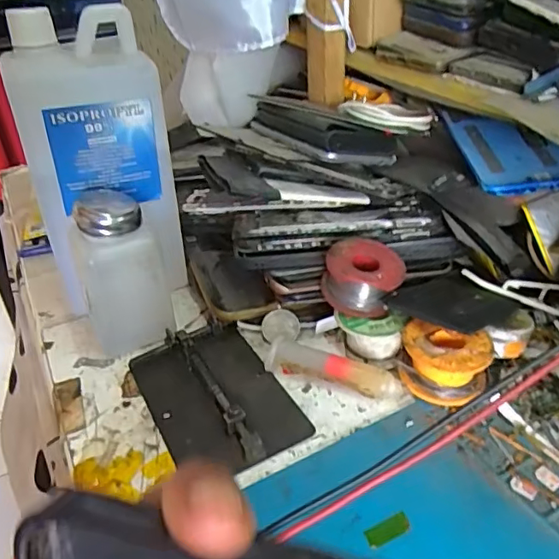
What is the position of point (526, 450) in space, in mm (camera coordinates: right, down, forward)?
(136, 94, 299)

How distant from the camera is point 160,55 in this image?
0.93 metres

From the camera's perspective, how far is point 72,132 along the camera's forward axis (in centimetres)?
35.2

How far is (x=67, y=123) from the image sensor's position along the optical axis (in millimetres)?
348

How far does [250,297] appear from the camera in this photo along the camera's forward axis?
0.40 meters

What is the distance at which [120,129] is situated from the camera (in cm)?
36.2

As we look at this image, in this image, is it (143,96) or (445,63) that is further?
(445,63)

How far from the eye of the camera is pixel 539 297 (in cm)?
37.6

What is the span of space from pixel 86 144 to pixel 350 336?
0.711 ft

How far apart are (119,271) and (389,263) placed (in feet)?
0.58

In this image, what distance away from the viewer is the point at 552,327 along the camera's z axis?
0.38 m

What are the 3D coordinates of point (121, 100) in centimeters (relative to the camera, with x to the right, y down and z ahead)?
(-10.1, -11.5, 34.8)

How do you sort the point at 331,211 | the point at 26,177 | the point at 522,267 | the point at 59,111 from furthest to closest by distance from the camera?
the point at 26,177, the point at 331,211, the point at 522,267, the point at 59,111

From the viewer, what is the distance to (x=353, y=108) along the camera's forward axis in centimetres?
41.5

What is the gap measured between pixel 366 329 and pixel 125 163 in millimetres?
199

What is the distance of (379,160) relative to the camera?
41.7 centimetres

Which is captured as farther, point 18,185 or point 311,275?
point 18,185

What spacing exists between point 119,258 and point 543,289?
28.7 centimetres

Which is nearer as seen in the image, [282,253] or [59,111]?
[59,111]

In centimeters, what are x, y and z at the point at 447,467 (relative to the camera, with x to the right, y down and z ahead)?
(9.1, 10.1, 29.2)

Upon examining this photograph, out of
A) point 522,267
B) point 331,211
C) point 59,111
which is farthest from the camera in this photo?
point 331,211

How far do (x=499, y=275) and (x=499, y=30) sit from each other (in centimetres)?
16.9

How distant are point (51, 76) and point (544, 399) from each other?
35.6 cm
